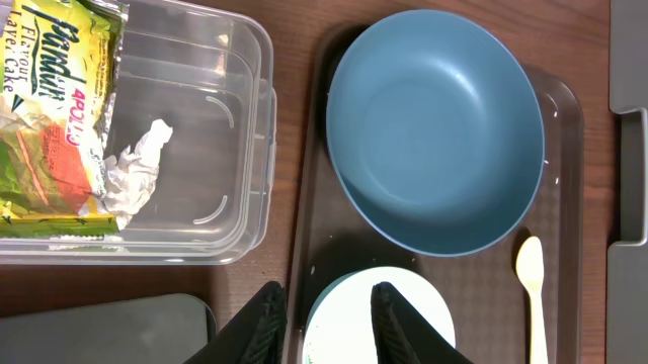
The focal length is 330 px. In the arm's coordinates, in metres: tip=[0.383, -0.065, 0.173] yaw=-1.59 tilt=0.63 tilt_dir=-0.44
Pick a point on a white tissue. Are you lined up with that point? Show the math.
White tissue: pixel (132, 173)
Where the gripper would land, going straight down: (260, 247)
Gap right in the picture ≈ -0.088 m
Gap up in the picture ≈ 0.051 m
Picture right, in the arm's axes = (cos(yaw), sin(yaw)) = (cos(-1.59), sin(-1.59)) = (-0.019, -1.000)
Picture up, in the arm's axes = (-sin(yaw), cos(yaw)) = (1.000, -0.019)
Move = gap right · picture right + gap up · picture up = -0.088 · (-0.019, -1.000) + 0.051 · (1.000, -0.019) = (0.053, 0.087) m
Goal = tip + move = (0.383, -0.065) + (0.053, 0.087) = (0.436, 0.022) m
Distance to move = √(0.053² + 0.087²) = 0.102 m
Lined up (within 0.02 m)? 0.102 ≥ 0.02, so no
